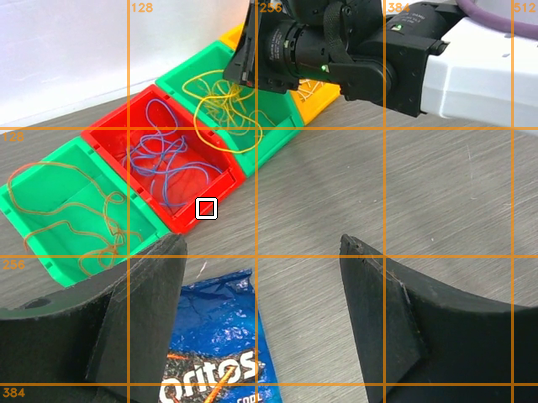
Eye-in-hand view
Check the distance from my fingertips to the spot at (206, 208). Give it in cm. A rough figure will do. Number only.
28
